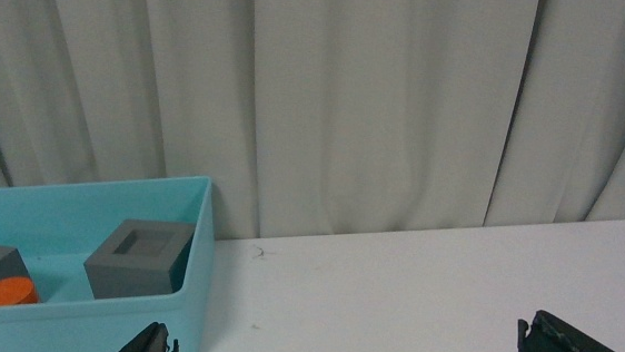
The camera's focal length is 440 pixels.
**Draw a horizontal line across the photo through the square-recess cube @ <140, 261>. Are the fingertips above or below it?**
below

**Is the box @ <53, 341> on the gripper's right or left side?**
left

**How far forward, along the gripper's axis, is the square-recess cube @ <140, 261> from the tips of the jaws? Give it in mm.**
~286 mm

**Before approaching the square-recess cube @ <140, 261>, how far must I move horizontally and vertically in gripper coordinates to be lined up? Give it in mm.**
160 mm left; 179 mm down

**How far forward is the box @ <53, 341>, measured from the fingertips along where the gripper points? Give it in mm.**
~201 mm

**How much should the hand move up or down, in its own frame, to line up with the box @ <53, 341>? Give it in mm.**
204 mm down

